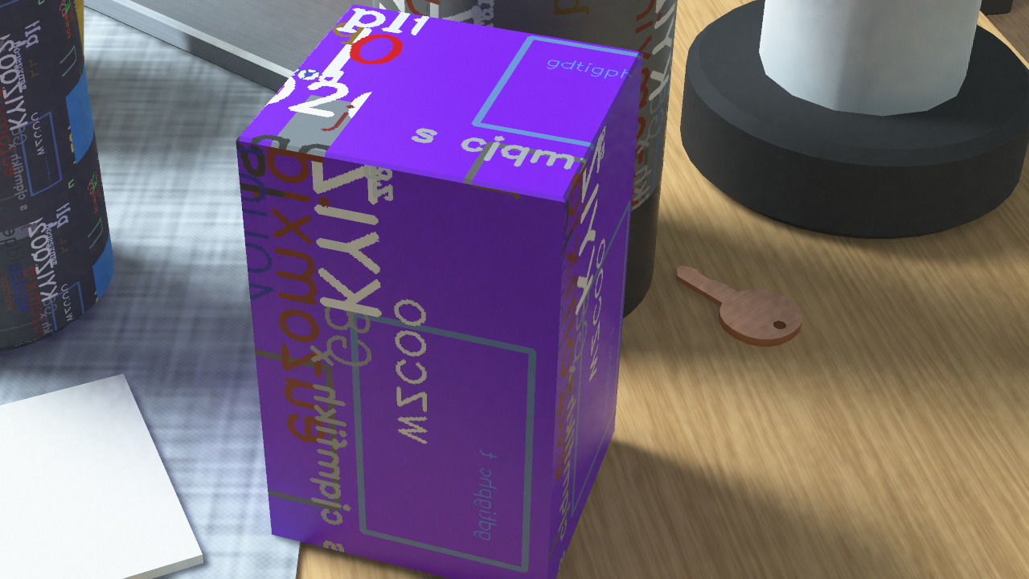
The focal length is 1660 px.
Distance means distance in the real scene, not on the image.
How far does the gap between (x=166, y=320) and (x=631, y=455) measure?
0.150 meters

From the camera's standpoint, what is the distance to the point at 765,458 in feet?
1.529

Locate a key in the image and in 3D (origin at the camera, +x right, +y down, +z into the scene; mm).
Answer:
[748,310], at (72, 7, 516)

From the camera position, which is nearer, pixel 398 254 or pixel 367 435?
pixel 398 254

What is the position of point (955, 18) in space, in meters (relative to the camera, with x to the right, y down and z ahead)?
(0.142, -0.088, 0.538)

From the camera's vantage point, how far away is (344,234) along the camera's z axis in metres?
0.369

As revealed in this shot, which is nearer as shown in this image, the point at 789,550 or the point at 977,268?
the point at 789,550

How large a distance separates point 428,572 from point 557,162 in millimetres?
124

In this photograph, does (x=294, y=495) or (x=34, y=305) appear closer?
(x=294, y=495)

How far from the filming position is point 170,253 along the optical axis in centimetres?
53.6

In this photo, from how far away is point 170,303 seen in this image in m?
0.515

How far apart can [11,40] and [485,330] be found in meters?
0.160

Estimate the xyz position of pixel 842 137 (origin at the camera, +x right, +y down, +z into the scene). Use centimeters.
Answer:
(10.6, -4.9, 53.9)

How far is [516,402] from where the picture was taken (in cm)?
38.2

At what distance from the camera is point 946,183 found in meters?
0.541

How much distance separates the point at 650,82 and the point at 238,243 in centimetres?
15.3

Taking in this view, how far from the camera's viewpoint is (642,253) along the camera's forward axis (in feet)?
1.675

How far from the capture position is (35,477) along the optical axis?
0.446 m
